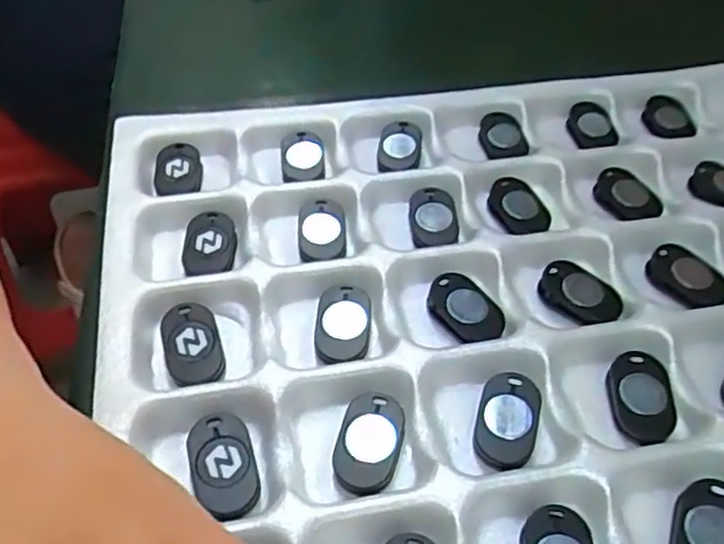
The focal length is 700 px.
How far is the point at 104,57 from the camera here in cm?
63.0

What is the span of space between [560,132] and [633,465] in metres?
0.172

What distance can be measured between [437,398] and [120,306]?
0.347 feet

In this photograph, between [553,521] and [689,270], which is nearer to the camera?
[553,521]

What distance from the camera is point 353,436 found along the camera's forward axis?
0.659 ft

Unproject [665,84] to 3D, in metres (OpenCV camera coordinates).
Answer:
(0.138, -0.085, 0.318)

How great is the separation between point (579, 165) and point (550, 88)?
49 millimetres

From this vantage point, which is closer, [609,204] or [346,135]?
[609,204]

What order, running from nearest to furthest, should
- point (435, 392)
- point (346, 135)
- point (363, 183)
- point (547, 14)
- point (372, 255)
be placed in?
point (435, 392)
point (372, 255)
point (363, 183)
point (346, 135)
point (547, 14)

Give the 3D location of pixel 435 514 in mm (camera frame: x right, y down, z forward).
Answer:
(19, 63, 182)

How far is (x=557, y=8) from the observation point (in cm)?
46.0

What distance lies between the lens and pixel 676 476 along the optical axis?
0.641ft

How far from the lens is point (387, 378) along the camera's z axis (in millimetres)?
213

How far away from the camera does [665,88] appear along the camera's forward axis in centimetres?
31.8

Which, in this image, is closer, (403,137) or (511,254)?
(511,254)

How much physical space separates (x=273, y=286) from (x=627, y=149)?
158 mm

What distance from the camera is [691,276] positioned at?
0.811ft

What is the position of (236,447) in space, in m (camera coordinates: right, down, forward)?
(-0.035, 0.049, 0.198)

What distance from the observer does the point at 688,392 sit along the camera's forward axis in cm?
21.4

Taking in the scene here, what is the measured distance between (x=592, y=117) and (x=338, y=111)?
111 millimetres

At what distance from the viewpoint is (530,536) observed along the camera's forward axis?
18.3cm

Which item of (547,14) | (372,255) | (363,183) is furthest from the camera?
(547,14)

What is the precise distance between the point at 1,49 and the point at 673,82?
0.616 m
